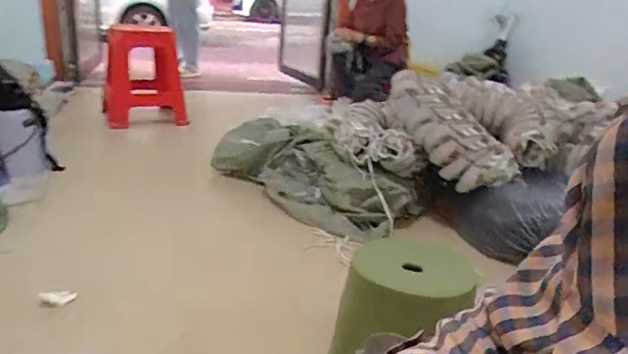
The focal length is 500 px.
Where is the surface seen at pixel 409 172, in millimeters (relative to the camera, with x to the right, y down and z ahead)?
(328, -15, 1704)

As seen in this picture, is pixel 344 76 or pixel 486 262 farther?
pixel 344 76

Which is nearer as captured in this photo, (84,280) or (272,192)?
(84,280)

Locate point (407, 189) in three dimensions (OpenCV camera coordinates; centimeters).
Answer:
(31.6, 4.3, 168.1)

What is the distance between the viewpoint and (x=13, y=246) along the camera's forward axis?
4.491ft

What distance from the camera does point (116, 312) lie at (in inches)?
54.19

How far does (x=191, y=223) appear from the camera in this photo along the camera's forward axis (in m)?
1.717

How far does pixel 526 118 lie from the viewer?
1724 millimetres

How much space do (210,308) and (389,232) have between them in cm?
60.6

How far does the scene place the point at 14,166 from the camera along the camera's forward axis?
1.886 m

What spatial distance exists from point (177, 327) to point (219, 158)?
0.723m

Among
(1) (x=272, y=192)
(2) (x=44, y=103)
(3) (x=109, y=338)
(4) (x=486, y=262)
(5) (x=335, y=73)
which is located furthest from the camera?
(5) (x=335, y=73)

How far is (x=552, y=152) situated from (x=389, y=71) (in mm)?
1256

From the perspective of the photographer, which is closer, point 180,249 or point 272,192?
point 180,249

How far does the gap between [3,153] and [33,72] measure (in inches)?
16.76

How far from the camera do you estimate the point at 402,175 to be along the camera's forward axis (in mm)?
1706

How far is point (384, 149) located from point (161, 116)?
140.2cm

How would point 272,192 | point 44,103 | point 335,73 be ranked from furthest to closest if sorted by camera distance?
point 335,73 → point 44,103 → point 272,192

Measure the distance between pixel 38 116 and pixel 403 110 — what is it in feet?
4.160

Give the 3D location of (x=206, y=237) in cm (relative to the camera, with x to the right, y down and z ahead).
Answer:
(-36.4, 20.2, 167.4)

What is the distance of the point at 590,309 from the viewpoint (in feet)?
0.767

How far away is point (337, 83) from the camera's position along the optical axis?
2795mm

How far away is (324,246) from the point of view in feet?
5.183
